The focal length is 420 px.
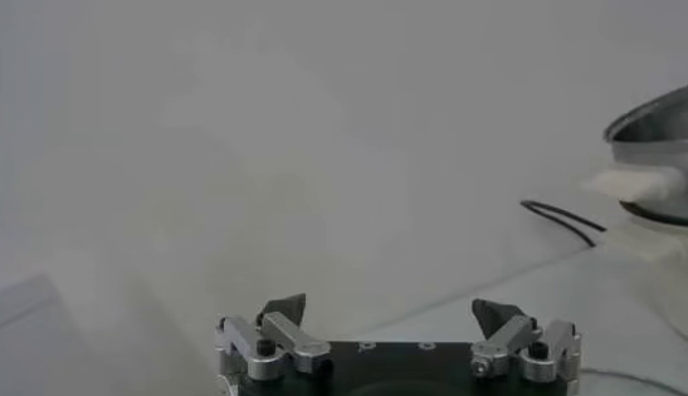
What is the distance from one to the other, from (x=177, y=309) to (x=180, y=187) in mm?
193

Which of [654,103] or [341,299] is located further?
[341,299]

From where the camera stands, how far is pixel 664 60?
599 mm

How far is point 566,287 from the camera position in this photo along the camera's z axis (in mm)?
604

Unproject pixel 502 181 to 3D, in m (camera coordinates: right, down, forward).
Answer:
(0.249, -0.026, 0.638)

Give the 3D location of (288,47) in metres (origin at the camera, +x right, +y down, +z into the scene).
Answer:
(-0.077, -0.211, 0.592)

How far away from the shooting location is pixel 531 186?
64.1 centimetres

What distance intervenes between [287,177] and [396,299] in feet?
0.869

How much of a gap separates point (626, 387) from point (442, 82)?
43.9cm

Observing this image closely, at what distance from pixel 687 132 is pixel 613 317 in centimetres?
23.1

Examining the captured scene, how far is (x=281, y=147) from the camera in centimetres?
61.7

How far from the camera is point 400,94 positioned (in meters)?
0.609

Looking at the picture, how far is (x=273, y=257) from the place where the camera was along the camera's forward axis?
0.648m

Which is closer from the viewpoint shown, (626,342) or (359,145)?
(626,342)

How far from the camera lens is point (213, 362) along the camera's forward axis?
26.42 inches

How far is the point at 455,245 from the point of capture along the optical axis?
2.155 ft

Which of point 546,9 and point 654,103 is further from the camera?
point 546,9

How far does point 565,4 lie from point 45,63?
2.381ft

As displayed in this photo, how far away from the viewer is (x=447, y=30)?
1.946 feet

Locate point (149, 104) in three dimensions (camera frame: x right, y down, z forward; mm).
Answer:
(-272, -130, 597)

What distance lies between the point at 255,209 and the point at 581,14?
1.828ft
